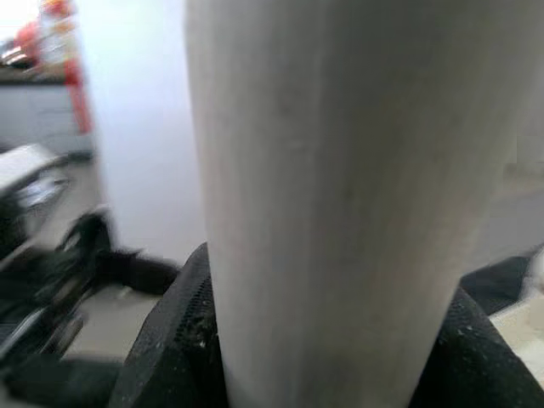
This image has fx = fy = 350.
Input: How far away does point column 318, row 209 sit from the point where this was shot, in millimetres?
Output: 52
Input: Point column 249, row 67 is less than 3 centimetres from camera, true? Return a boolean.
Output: False
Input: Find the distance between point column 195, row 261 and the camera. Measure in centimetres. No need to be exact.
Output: 8
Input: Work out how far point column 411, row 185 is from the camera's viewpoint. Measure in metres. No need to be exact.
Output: 0.05
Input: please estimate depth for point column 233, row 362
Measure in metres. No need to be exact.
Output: 0.06
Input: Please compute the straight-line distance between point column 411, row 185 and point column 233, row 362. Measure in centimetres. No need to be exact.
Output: 4
